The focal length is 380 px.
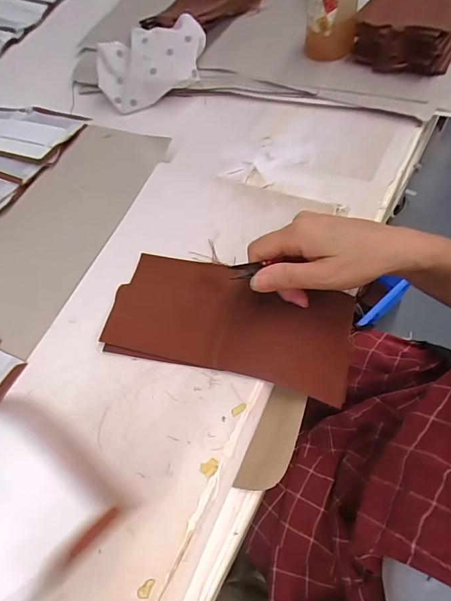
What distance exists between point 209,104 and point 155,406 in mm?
437

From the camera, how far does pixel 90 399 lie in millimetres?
333

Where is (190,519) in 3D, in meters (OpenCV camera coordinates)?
(-0.027, 0.166, 0.267)

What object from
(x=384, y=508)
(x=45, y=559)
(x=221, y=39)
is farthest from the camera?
(x=221, y=39)

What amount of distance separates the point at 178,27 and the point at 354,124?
0.267m

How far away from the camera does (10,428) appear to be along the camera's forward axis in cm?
15.6

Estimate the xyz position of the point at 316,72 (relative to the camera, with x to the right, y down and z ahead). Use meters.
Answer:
(0.123, -0.302, 0.563)

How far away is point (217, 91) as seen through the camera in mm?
582

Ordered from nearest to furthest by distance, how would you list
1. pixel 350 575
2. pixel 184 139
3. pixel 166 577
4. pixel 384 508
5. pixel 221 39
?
pixel 166 577
pixel 384 508
pixel 350 575
pixel 184 139
pixel 221 39

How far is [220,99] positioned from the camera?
573 millimetres

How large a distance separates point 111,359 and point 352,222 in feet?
0.799

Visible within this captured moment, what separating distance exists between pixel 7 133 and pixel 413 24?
52.8 centimetres

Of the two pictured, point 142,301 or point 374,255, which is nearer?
point 374,255

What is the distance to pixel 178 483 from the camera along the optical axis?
28.3cm

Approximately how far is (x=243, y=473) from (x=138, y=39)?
582 mm

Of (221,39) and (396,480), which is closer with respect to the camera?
(396,480)

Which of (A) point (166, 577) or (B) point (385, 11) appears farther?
(B) point (385, 11)

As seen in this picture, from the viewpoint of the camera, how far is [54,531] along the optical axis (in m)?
0.129

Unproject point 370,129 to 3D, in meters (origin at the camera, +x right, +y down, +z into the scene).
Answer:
(0.176, -0.203, 0.496)

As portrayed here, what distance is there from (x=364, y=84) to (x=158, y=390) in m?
0.471

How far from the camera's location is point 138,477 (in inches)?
11.40

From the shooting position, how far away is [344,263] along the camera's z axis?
12.16 inches

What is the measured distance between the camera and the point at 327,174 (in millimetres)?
476
